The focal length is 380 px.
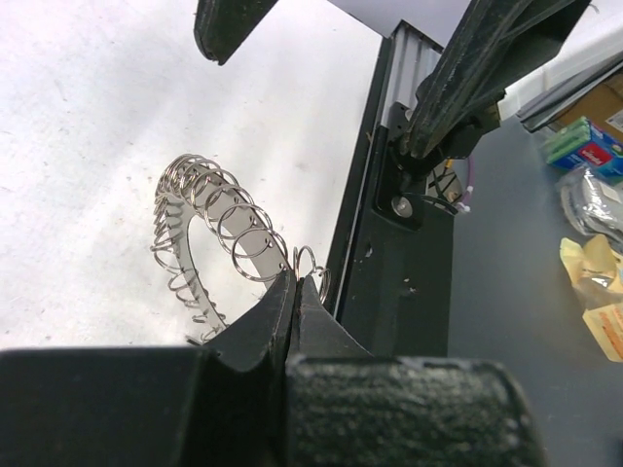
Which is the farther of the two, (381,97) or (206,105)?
(381,97)

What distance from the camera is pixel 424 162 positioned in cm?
47.6

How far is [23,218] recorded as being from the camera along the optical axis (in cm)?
29.6

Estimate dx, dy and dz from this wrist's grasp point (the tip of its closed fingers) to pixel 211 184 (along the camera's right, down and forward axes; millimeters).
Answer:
(-42, -43, 35)

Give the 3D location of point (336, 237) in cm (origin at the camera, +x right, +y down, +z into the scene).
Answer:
(3.0, 0.0, 42.2)

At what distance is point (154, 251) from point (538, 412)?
1.507ft

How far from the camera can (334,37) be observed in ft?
1.858

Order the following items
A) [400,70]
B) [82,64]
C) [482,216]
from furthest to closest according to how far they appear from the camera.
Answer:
[400,70], [482,216], [82,64]

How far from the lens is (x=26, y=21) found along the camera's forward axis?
36.5 centimetres

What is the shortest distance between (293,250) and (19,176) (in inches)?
9.41

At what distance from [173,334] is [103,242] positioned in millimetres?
95

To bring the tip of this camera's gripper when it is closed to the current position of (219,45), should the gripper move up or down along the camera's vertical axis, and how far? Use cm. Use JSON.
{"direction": "up", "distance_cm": 8.8}

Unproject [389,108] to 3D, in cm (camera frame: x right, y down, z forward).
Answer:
(11.7, -18.8, 55.4)

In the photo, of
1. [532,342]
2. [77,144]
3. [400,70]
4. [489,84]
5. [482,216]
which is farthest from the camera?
[400,70]

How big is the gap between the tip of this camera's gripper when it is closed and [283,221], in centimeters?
25.2

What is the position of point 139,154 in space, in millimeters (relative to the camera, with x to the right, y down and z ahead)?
(-160, -79, 360)

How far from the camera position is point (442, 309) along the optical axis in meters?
0.440

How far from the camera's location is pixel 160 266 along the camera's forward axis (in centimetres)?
32.6

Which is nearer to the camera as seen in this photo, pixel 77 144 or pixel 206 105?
pixel 77 144

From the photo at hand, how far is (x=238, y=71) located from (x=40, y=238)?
0.936 ft

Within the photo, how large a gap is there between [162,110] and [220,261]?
17.1cm

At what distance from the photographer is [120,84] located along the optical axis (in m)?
0.381

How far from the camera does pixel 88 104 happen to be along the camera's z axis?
1.173 ft

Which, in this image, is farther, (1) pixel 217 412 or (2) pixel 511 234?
(2) pixel 511 234

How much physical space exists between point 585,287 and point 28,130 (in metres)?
0.684

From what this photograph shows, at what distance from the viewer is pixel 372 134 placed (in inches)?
20.30

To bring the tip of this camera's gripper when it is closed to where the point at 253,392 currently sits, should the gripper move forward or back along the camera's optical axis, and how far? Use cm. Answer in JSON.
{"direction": "back", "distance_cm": 10.3}
